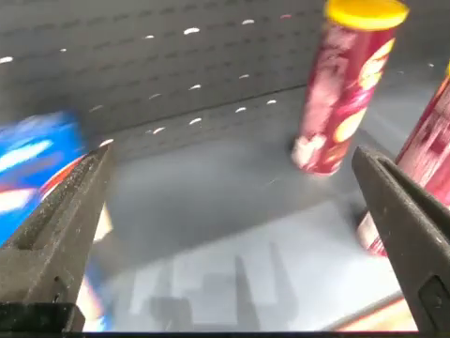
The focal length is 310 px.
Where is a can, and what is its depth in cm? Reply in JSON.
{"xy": [364, 22], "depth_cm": 26.5}
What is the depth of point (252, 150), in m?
0.44
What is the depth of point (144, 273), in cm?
30.4
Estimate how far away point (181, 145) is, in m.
0.44
